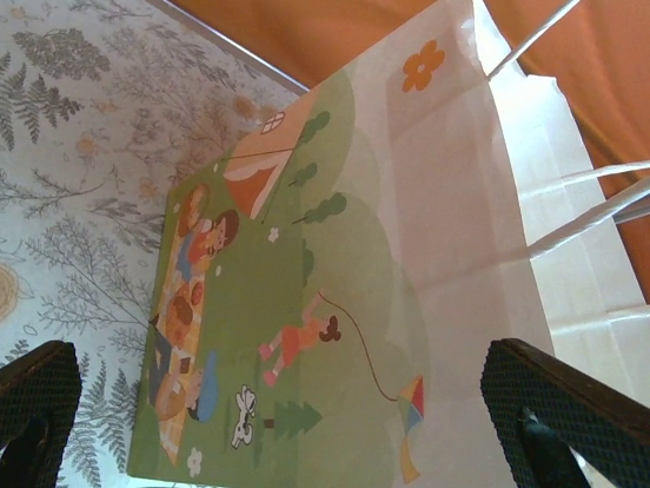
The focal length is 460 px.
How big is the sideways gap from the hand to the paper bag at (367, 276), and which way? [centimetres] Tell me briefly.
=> From here, 3.7 cm right.
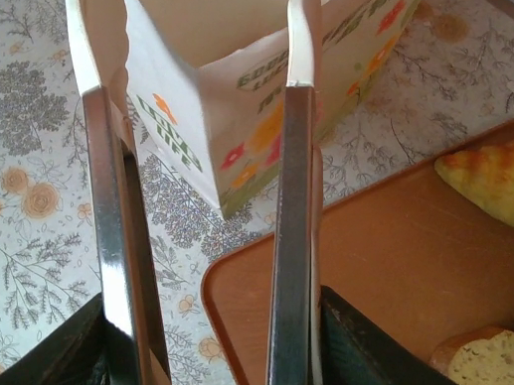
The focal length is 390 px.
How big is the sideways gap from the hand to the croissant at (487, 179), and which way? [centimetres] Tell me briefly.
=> From here, 24.6 cm right.
